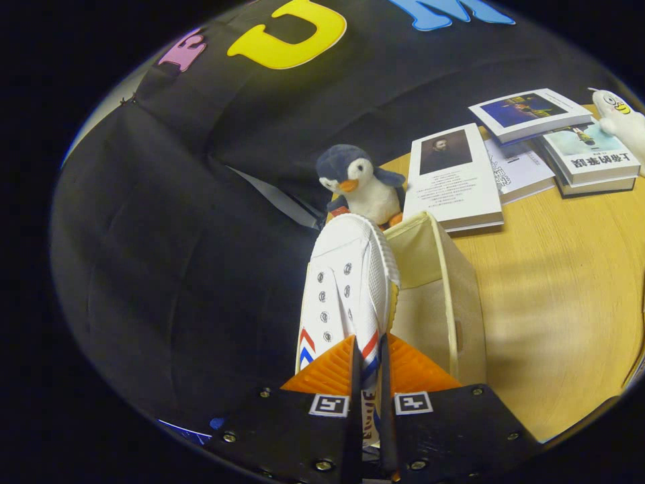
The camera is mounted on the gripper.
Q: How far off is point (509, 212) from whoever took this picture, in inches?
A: 10.4 in
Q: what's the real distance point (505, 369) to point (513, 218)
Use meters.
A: 0.273 m
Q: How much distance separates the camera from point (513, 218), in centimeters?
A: 25.6 cm
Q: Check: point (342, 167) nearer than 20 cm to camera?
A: no
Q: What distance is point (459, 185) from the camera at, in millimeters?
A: 297 mm
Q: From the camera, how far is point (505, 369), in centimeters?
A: 16.7 cm
